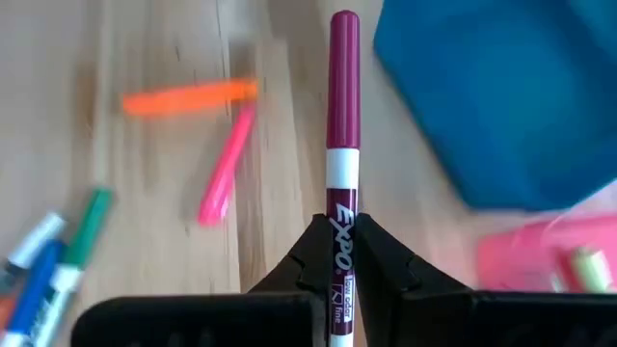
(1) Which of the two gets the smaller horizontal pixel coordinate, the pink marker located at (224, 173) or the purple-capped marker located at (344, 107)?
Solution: the pink marker
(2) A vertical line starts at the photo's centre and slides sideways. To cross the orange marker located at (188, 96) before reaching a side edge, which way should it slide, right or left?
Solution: left
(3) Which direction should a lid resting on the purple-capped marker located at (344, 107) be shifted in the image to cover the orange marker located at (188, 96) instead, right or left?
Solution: left
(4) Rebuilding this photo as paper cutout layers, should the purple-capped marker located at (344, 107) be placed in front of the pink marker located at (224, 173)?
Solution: yes
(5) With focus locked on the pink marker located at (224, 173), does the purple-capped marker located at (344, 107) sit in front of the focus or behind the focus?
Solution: in front of the focus
